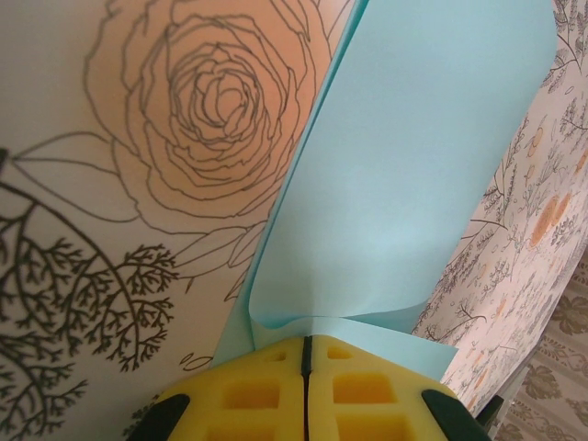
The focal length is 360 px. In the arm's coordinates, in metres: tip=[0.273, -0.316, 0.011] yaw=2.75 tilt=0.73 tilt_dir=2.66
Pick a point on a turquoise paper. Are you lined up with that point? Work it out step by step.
Turquoise paper: pixel (429, 96)
Going straight down, the gripper lands at: (301, 349)
Error right in the picture ≈ 0.044 m
Error up in the picture ≈ 0.058 m
Picture right, in the arm's axes = (cos(yaw), sin(yaw)) = (cos(2.75), sin(2.75)) = (-0.924, 0.382)
Picture up, in the arm's axes = (-sin(yaw), cos(yaw)) = (-0.382, -0.924)
Move = error right * picture right + error up * picture up = 0.044 * (-0.924, 0.382) + 0.058 * (-0.382, -0.924) = (-0.063, -0.037) m
Target = tip + move = (0.273, -0.316) + (-0.063, -0.037) = (0.210, -0.353) m
Distance to move = sqrt((-0.063)^2 + (-0.037)^2) = 0.073 m
Lined up (within 0.02 m)? 0.073 >= 0.02, so no
